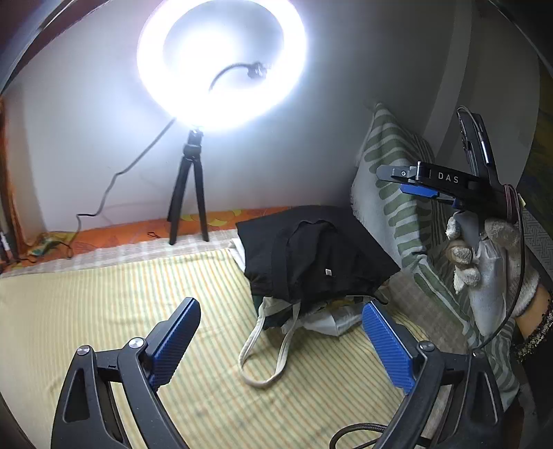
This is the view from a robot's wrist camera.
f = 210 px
Which is closest to the camera between pixel (188, 275) and pixel (334, 179)?
Answer: pixel (188, 275)
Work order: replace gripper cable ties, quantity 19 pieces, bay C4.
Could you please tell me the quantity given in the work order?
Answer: The quantity given is 19 pieces.
Which of the folded black garment at (318, 252) and pixel (283, 147) is the camera farther from?
Answer: pixel (283, 147)
closest to cam between the small black tripod at (200, 190) and the striped mat at (121, 304)?
Answer: the striped mat
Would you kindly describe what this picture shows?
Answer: A wide-angle view shows dark gripper jaws over a pale yellow striped cloth, with a bundle of black fabric, a lit ring light behind it, and a gloved hand beside a device marked DAS on the right.
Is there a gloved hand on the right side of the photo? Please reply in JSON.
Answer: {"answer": "yes"}
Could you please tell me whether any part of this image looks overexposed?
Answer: Yes, the area around the glowing ring at the top is very bright and washed out.
